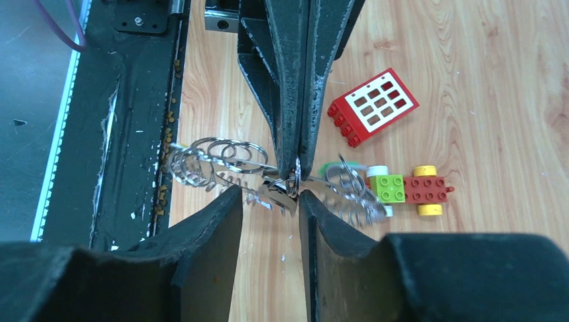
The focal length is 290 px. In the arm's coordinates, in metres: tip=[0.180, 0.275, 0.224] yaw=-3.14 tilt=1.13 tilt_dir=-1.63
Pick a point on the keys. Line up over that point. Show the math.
Keys: pixel (275, 191)
Where the gripper would land: (256, 217)
Offset right in the image ≈ 0.002 m
Offset up in the image ≈ 0.000 m
Image right, in the arm's axes = (cos(yaw), sin(yaw)) = (cos(-3.14), sin(-3.14)) = (-1.000, -0.002)
Image up, in the arm's axes = (-sin(yaw), cos(yaw)) = (0.002, -1.000)
Move = offset right * image right + offset up * image up = 0.002 * (-1.000, -0.002) + 0.000 * (0.002, -1.000) = (-0.002, 0.000) m
New position = tip + move = (0.180, 0.275) + (-0.002, 0.000) = (0.178, 0.275) m
Length of the move = sqrt((-0.002)^2 + 0.000^2) = 0.002 m
Lined up before the move (within 0.02 m)? 0.002 < 0.02, so yes
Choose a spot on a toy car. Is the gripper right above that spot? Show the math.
Toy car: pixel (409, 188)
Where the gripper would land: (256, 217)
Offset right in the image ≈ 0.183 m
Offset up in the image ≈ 0.033 m
Image right, in the arm's axes = (cos(yaw), sin(yaw)) = (cos(-3.14), sin(-3.14)) = (-1.000, -0.002)
Image up, in the arm's axes = (-sin(yaw), cos(yaw)) = (0.002, -1.000)
Move = offset right * image right + offset up * image up = 0.183 * (-1.000, -0.002) + 0.033 * (0.002, -1.000) = (-0.183, -0.033) m
New position = tip + move = (0.180, 0.275) + (-0.183, -0.033) = (-0.003, 0.242) m
Length of the move = sqrt((-0.183)^2 + (-0.033)^2) = 0.186 m
Lined up (within 0.02 m)? 0.186 >= 0.02, so no
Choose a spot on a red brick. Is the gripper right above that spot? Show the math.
Red brick: pixel (372, 113)
Where the gripper would land: (256, 217)
Offset right in the image ≈ 0.141 m
Offset up in the image ≈ 0.127 m
Image right, in the arm's axes = (cos(yaw), sin(yaw)) = (cos(-3.14), sin(-3.14)) = (-1.000, -0.002)
Image up, in the arm's axes = (-sin(yaw), cos(yaw)) = (0.002, -1.000)
Move = offset right * image right + offset up * image up = 0.141 * (-1.000, -0.002) + 0.127 * (0.002, -1.000) = (-0.141, -0.127) m
New position = tip + move = (0.180, 0.275) + (-0.141, -0.127) = (0.039, 0.148) m
Length of the move = sqrt((-0.141)^2 + (-0.127)^2) = 0.190 m
Lined up (within 0.02 m)? 0.190 >= 0.02, so no
